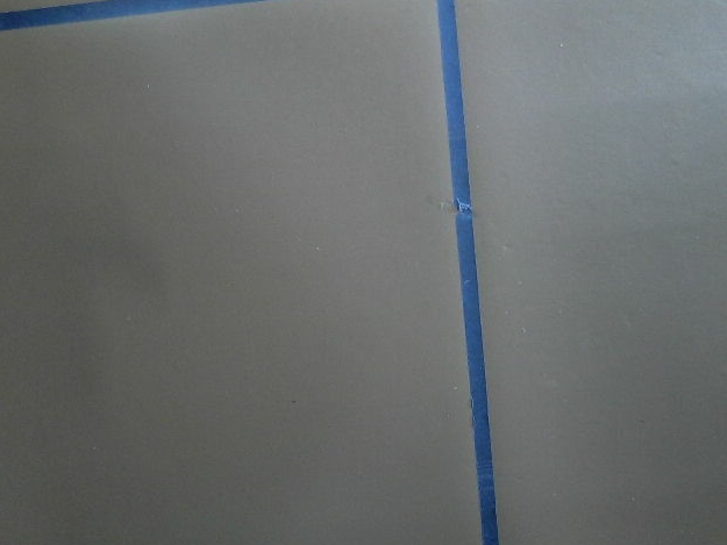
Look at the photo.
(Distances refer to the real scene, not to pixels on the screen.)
measured distance the spot at pixel x=640, y=382 to the spot at pixel x=318, y=532: 21.9 centimeters
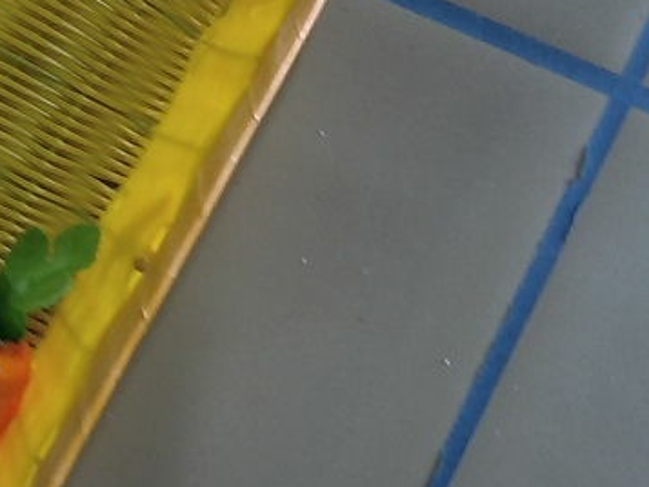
measured distance the spot at pixel x=55, y=415 to the spot at pixel x=408, y=369: 15.3 centimeters
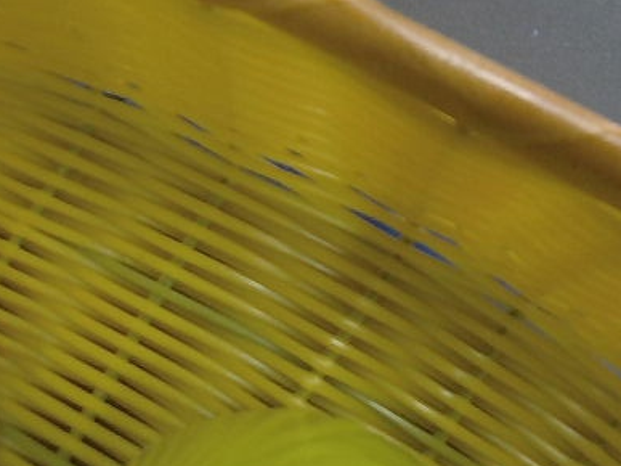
measured distance the spot at pixel x=339, y=196 to the spot at pixel x=599, y=220: 6.4 centimeters
